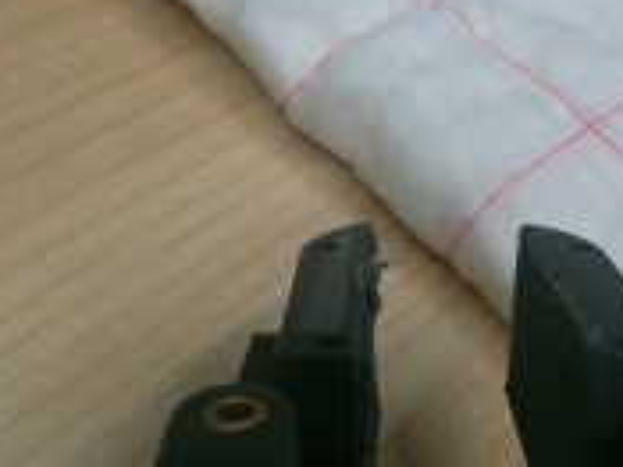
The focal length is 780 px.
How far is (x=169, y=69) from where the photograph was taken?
0.530 feet

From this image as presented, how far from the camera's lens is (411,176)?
0.136 meters

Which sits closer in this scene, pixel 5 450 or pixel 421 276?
pixel 5 450

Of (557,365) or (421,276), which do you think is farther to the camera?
(421,276)

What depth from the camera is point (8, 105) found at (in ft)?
0.502

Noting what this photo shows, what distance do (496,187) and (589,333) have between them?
0.061m

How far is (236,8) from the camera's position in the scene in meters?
0.154

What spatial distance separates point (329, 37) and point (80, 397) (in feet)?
0.260

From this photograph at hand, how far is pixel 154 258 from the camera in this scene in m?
0.136

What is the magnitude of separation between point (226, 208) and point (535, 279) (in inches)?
2.63

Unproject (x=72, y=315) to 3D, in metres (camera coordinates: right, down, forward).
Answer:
(-0.038, 0.013, 0.128)

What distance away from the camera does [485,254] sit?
0.130m

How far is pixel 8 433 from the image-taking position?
11.7 cm

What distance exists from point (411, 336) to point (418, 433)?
17mm

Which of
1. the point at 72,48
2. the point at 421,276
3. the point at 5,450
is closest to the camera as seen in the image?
the point at 5,450

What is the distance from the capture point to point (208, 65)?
16.3 centimetres

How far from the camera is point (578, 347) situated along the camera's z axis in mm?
76

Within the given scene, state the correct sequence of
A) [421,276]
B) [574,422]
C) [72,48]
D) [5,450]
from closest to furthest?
1. [574,422]
2. [5,450]
3. [421,276]
4. [72,48]

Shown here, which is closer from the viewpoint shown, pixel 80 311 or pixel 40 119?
pixel 80 311

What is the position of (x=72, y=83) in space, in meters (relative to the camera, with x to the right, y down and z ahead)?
(-0.046, -0.029, 0.157)

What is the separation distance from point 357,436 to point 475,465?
49 millimetres

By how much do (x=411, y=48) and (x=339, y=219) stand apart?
0.120ft

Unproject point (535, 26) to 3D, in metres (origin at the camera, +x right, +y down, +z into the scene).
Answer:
(0.048, -0.044, 0.163)
